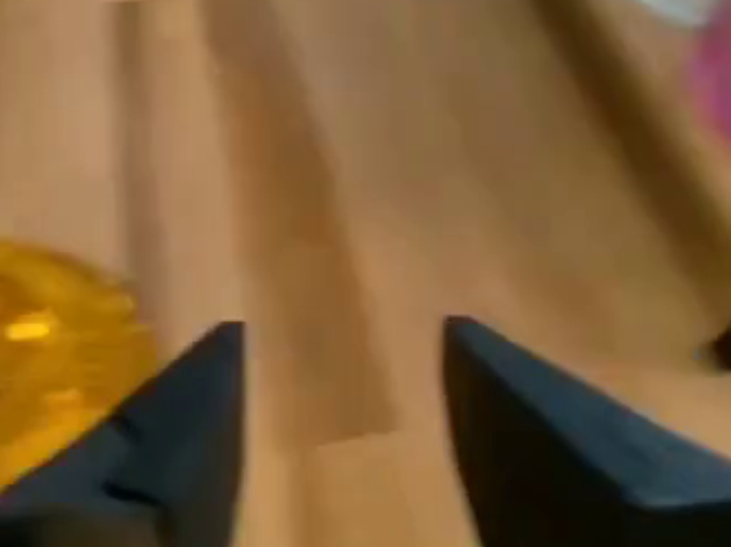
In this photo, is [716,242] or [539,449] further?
[716,242]

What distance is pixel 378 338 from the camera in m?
0.264

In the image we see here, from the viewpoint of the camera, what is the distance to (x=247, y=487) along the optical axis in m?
0.229

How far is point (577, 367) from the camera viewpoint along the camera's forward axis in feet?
0.883

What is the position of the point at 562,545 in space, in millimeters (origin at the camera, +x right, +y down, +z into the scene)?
(18, 25, 72)

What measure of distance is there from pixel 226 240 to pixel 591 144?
0.165 m

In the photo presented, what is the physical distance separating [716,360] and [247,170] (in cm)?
18.9

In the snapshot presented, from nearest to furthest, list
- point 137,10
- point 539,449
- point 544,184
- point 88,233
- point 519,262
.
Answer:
point 539,449 → point 88,233 → point 519,262 → point 544,184 → point 137,10

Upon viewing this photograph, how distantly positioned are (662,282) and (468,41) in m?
0.144

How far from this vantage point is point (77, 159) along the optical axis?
28.4 centimetres

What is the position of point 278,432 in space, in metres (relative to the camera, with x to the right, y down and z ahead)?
(-0.029, 0.052, 0.240)

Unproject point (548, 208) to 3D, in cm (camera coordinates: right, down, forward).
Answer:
(7.3, -2.7, 30.5)

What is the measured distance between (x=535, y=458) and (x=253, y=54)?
0.288m

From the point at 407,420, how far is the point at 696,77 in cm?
17.1

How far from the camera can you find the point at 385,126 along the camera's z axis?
316mm

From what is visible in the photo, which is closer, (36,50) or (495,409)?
(495,409)

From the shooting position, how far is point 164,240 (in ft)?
0.889

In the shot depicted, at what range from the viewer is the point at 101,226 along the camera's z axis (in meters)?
0.270

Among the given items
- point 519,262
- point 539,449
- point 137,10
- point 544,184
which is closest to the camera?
point 539,449

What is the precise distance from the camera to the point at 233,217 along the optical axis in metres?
0.280

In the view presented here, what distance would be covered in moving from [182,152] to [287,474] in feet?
0.455

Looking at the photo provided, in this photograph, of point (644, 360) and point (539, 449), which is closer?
point (539, 449)

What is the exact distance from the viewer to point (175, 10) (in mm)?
337
